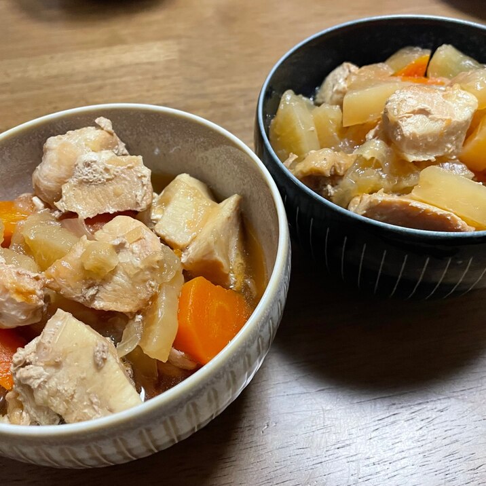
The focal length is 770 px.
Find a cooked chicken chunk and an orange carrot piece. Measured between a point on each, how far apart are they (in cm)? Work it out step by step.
Cooked chicken chunk: pixel (70, 375), depth: about 25.9 cm
Orange carrot piece: pixel (208, 318), depth: about 28.0 cm
Difference across the image: about 4.9 cm
Depth difference = 28.0 - 25.9 = 2.1 cm
Straight-line distance = sqrt(difference across the image^2 + depth difference^2) = sqrt(4.9^2 + 2.1^2) = 5.3 cm
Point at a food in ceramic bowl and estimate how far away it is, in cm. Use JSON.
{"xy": [383, 152], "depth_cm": 32.5}
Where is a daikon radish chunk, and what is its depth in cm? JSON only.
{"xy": [293, 127], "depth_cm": 34.2}
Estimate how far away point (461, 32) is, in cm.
37.3
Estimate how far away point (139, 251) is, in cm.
28.6
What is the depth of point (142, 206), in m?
0.312
